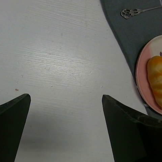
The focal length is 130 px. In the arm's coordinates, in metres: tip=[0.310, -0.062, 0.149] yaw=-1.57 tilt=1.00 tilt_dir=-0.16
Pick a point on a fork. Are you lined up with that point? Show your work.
Fork: pixel (144, 10)
Where the gripper would land if it went straight down: (52, 96)
Error right in the picture ≈ 0.228 m
Error up in the picture ≈ 0.220 m
Picture right, in the arm's axes = (cos(yaw), sin(yaw)) = (cos(-1.57), sin(-1.57)) = (0.001, -1.000)
Picture up, in the arm's axes = (-sin(yaw), cos(yaw)) = (1.000, 0.001)
Move = error right × picture right + error up × picture up = 0.228 × (0.001, -1.000) + 0.220 × (1.000, 0.001) = (0.220, -0.228) m
Goal = tip + move = (0.310, -0.062) + (0.220, -0.228) = (0.530, -0.290) m
Distance to move = √(0.220² + (-0.228)²) = 0.317 m
Lined up (within 0.02 m)? 0.317 ≥ 0.02, so no
